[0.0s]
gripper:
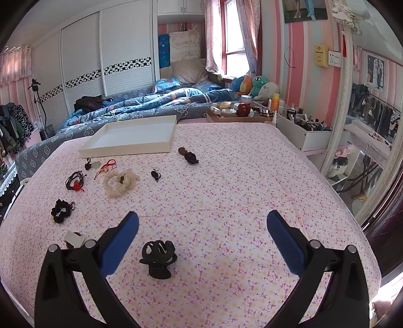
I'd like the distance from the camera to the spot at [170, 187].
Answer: 319 millimeters
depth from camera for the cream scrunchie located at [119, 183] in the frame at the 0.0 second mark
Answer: 310 millimeters
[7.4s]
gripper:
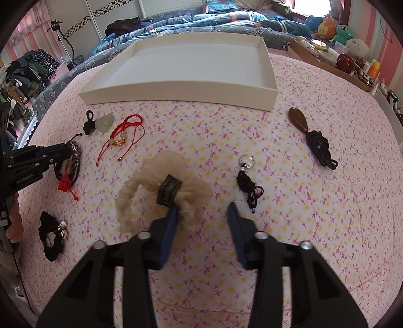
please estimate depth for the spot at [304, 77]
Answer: 210 millimeters
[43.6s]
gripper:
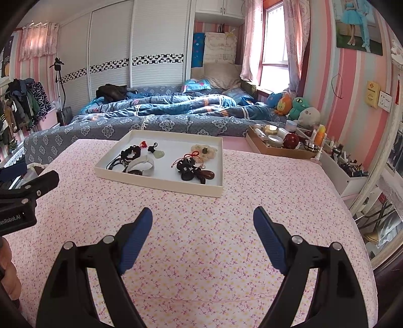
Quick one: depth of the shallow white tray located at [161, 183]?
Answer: 328 millimeters
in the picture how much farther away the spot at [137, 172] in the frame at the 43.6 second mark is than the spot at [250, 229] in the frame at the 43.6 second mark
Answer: 90 millimeters
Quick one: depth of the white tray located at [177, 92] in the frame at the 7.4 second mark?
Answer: 179 millimeters
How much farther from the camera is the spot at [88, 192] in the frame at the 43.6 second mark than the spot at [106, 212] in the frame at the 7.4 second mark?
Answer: 168 millimeters
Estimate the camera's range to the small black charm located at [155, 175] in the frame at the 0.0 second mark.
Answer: 342 millimeters
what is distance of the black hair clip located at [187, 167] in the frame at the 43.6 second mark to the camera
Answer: 369 millimeters
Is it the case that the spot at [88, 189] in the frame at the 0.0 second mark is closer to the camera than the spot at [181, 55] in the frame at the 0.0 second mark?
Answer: yes
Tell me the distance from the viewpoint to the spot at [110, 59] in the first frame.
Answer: 1870 millimeters
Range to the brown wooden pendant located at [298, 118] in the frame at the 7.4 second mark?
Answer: 160 millimeters
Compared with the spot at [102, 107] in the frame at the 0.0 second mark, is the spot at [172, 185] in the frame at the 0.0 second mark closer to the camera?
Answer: yes
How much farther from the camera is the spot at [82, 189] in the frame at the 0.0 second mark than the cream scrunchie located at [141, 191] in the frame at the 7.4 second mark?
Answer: 150 millimeters
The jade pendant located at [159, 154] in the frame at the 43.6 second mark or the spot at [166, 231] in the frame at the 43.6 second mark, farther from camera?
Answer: the jade pendant located at [159, 154] in the frame at the 43.6 second mark
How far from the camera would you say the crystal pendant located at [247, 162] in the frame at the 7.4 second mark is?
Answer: 144 millimeters
